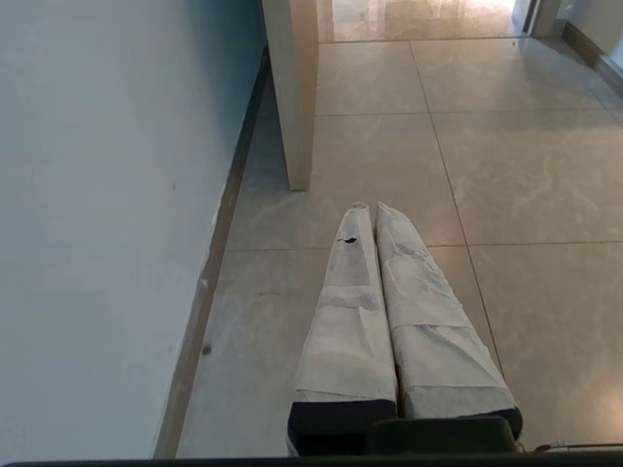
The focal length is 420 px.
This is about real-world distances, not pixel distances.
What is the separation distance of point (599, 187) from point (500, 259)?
0.426 m

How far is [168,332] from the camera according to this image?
0.740 m

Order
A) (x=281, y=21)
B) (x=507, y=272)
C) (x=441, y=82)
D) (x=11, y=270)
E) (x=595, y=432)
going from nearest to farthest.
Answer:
(x=11, y=270) < (x=595, y=432) < (x=281, y=21) < (x=507, y=272) < (x=441, y=82)

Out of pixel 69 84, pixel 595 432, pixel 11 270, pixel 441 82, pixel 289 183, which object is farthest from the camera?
pixel 441 82

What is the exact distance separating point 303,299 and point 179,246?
0.292m

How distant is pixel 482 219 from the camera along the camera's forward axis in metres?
1.070

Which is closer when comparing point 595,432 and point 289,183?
point 595,432

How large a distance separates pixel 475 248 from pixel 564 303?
227 mm

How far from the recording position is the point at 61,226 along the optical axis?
47.8 centimetres

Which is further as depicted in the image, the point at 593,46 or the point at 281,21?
the point at 593,46

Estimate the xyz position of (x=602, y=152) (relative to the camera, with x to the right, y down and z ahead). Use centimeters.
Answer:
(88.2, -24.5, 122.7)

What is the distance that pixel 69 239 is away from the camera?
49.3cm

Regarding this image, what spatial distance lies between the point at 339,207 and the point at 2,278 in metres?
0.828

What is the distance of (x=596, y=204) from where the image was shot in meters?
1.081

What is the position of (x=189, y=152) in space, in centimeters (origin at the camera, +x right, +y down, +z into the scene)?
(-24.9, -16.7, 88.6)

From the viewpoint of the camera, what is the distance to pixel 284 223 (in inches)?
43.84

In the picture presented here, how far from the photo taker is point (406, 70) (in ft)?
5.456

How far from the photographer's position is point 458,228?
1.054 m

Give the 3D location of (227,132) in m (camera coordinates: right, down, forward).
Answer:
(-0.228, -0.275, 1.168)

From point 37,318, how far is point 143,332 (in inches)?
8.94

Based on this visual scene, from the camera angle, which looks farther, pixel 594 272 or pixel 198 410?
pixel 594 272

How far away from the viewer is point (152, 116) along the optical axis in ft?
2.344

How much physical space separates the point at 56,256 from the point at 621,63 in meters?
1.809
